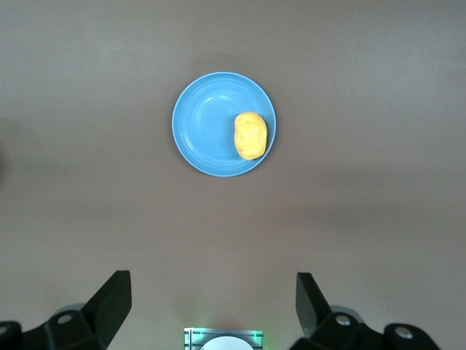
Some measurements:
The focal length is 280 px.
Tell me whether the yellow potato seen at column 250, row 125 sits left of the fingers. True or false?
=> False.
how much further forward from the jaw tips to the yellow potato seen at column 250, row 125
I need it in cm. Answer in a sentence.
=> Measured along the approach axis, the fingertips are short of the yellow potato seen at column 250, row 125 by 36.8 cm.
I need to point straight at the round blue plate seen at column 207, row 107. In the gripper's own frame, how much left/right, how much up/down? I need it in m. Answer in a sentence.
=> To center the round blue plate seen at column 207, row 107 on the tool axis, the gripper moves 0.039 m left and 0.148 m up.
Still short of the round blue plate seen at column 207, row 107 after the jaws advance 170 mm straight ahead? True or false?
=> True.
